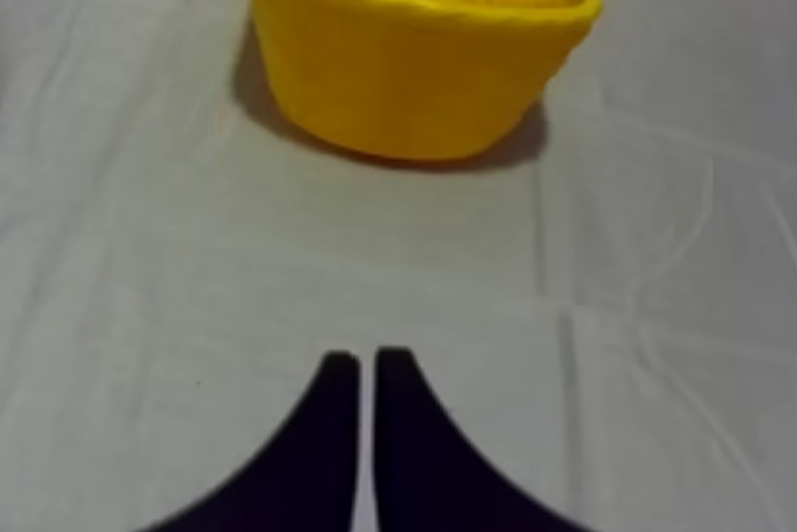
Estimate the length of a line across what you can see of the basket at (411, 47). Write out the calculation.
Physical size ~ 16.5 cm
Edges: (252, 19), (596, 19)
Size in the image = 596 - 252 = 344 px
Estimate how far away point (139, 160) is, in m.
0.356
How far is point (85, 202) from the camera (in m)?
0.331
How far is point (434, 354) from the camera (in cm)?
32.2
